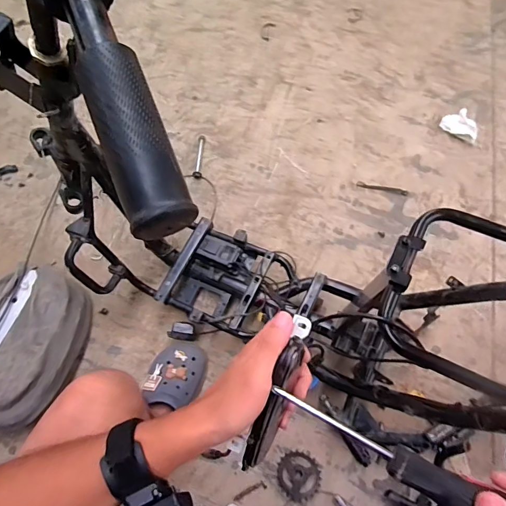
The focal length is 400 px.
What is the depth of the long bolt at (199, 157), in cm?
111.0
